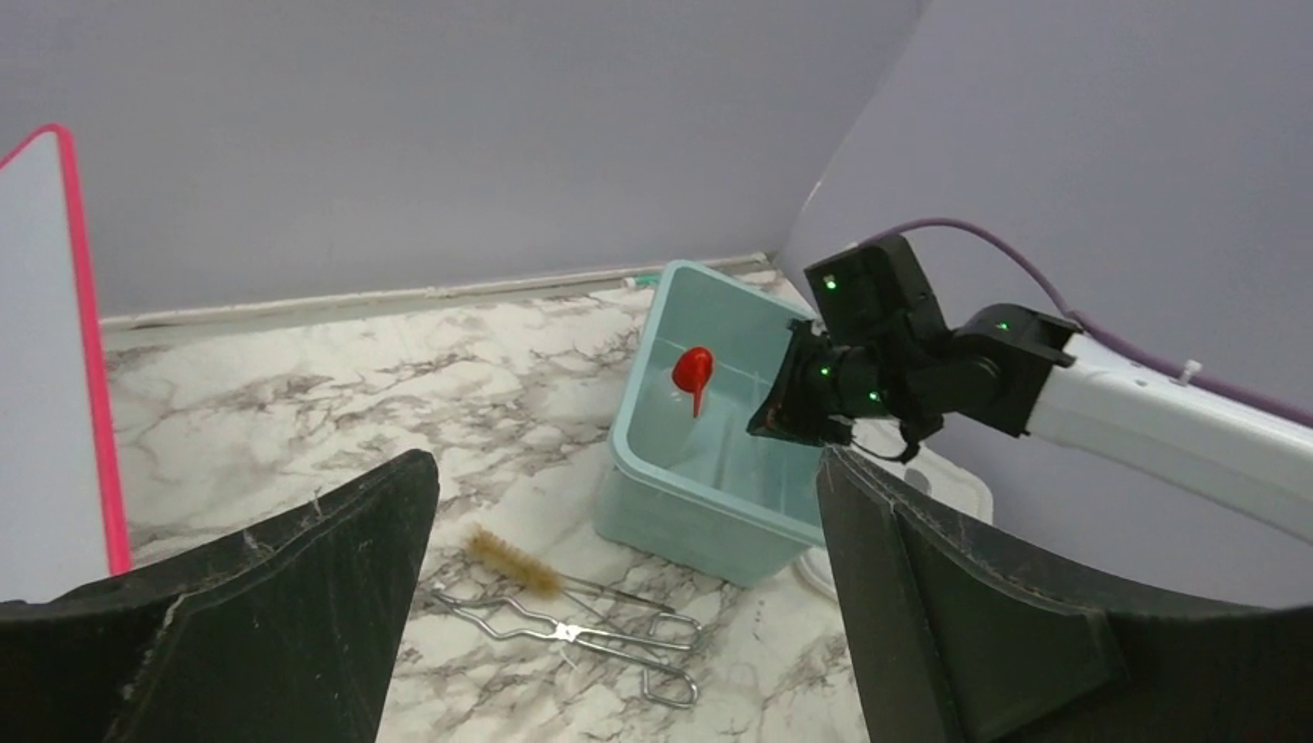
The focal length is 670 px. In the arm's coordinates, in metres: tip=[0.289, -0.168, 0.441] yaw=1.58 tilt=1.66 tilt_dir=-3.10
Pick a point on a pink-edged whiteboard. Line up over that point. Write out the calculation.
Pink-edged whiteboard: pixel (61, 499)
Spot straight below the gripper: below the image
Offset right in the image ≈ -0.191 m
Offset up in the image ≈ 0.077 m
Image right, in the arm's axes = (cos(yaw), sin(yaw)) = (cos(1.58), sin(1.58)) = (-0.009, 1.000)
Image up, in the arm's axes = (-sin(yaw), cos(yaw)) = (-1.000, -0.009)
Move = offset right × image right + offset up × image up = -0.191 × (-0.009, 1.000) + 0.077 × (-1.000, -0.009) = (-0.075, -0.192) m
Goal = tip + move = (0.289, -0.168) + (-0.075, -0.192) = (0.214, -0.360) m
Length of the move = √((-0.075)² + (-0.192)²) = 0.206 m
Lined up to begin with (within 0.02 m)? 0.206 ≥ 0.02, so no
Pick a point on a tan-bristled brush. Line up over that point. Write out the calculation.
Tan-bristled brush: pixel (494, 553)
Spot straight below the gripper: below the image
Offset right in the image ≈ 0.011 m
Offset up in the image ≈ 0.203 m
Image right, in the arm's axes = (cos(yaw), sin(yaw)) = (cos(1.58), sin(1.58)) = (-0.009, 1.000)
Image up, in the arm's axes = (-sin(yaw), cos(yaw)) = (-1.000, -0.009)
Move = offset right × image right + offset up × image up = 0.011 × (-0.009, 1.000) + 0.203 × (-1.000, -0.009) = (-0.203, 0.009) m
Goal = tip + move = (0.289, -0.168) + (-0.203, 0.009) = (0.086, -0.159) m
Length of the move = √((-0.203)² + 0.009²) = 0.203 m
Lined up to begin with (within 0.02 m)? 0.203 ≥ 0.02, so no
